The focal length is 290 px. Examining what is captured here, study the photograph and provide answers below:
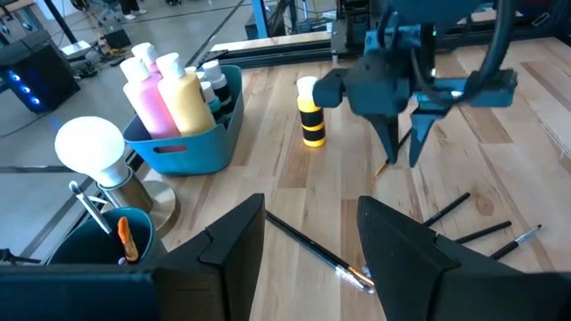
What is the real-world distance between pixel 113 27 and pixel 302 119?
473.6cm

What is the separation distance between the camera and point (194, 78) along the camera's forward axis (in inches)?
13.84

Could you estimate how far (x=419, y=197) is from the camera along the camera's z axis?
0.331m

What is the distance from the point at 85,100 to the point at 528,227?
3575 millimetres

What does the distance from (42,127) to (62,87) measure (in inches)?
23.53

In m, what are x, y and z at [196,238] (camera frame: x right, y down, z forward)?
(-0.022, 0.019, 0.071)

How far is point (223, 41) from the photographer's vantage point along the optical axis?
10.865 ft

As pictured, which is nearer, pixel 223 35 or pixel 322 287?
pixel 322 287

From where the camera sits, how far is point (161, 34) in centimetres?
393.1

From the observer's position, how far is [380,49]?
25.6 cm

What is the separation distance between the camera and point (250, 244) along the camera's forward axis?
7.9cm

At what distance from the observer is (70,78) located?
3.084m

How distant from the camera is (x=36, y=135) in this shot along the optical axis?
2.559m

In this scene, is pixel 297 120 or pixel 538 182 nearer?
pixel 538 182

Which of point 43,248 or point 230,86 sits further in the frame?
point 43,248

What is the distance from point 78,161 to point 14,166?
272.3 cm

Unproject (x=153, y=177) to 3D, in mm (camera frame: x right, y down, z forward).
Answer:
(-201, 23, 435)
